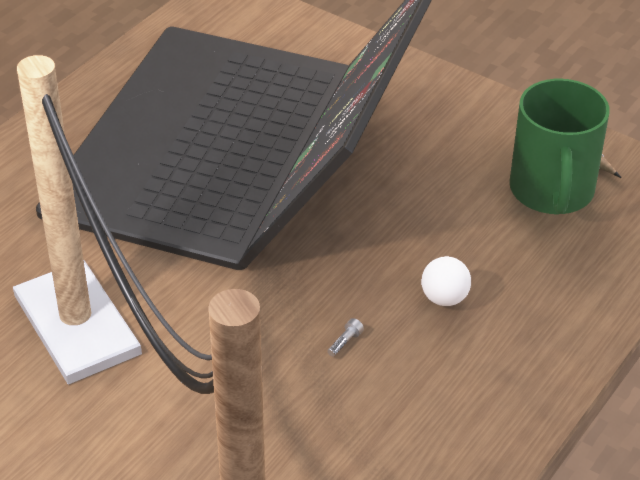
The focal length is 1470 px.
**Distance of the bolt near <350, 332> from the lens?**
I'd say 1.24 metres.

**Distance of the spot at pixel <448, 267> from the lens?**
I'd say 1.25 metres.

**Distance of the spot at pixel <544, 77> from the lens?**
I'd say 2.56 metres.

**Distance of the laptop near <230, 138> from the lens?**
I'd say 1.42 metres.

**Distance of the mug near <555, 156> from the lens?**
I'd say 1.32 metres.

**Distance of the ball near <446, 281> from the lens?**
I'd say 1.25 metres.

